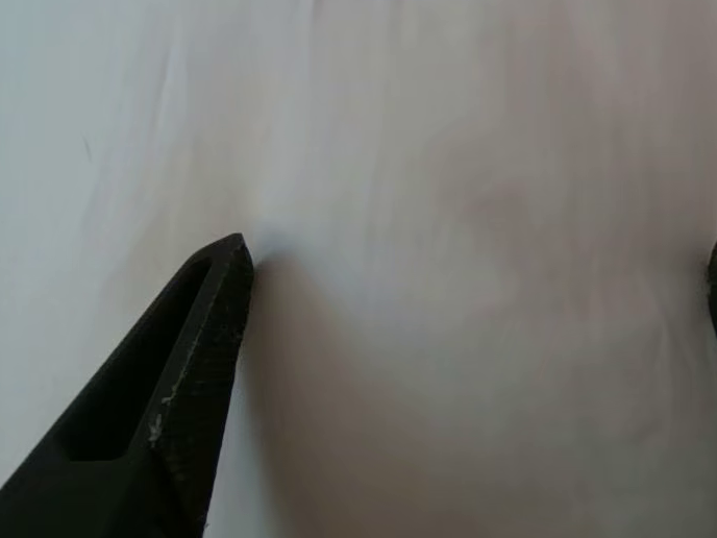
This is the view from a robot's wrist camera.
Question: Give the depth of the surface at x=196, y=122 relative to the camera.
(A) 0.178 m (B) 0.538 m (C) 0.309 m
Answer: C

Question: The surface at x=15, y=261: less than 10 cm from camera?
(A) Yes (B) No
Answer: B

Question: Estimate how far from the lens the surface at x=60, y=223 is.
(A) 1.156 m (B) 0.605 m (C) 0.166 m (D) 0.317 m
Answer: D

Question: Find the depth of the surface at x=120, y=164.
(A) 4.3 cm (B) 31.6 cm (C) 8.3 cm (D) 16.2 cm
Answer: B

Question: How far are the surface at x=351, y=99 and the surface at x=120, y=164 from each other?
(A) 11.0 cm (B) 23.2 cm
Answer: A

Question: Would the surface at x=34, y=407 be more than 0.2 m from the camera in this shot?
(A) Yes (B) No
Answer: A

